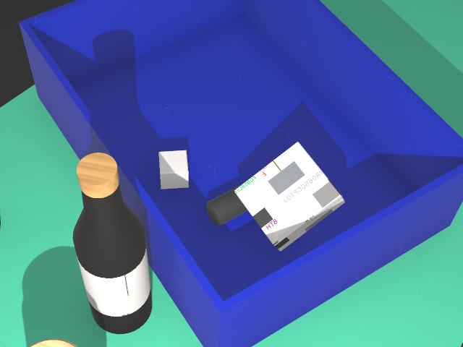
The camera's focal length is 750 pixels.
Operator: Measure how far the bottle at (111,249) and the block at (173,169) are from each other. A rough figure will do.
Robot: approx. 210 millimetres
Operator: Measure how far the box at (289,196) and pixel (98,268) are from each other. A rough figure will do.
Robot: approx. 217 millimetres
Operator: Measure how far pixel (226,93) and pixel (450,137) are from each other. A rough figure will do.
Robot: approx. 288 millimetres
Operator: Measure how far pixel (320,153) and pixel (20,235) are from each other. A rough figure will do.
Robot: approx. 344 millimetres
